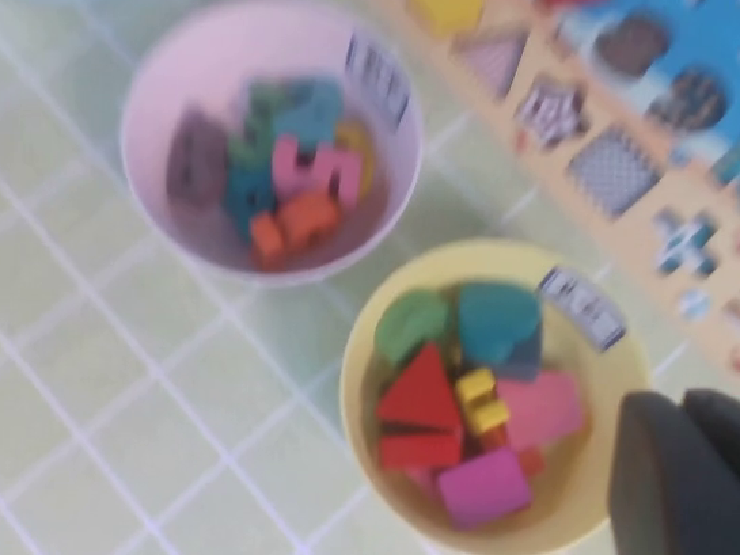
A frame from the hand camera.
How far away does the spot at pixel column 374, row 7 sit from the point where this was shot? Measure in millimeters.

401 millimeters.

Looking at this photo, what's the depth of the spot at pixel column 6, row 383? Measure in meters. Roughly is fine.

0.35 meters.

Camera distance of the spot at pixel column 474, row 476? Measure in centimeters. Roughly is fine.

32 centimeters.

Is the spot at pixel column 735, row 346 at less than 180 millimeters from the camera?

No.

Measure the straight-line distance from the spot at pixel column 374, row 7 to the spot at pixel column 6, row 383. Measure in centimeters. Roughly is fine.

24 centimeters.

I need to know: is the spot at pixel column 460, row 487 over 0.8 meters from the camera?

No.

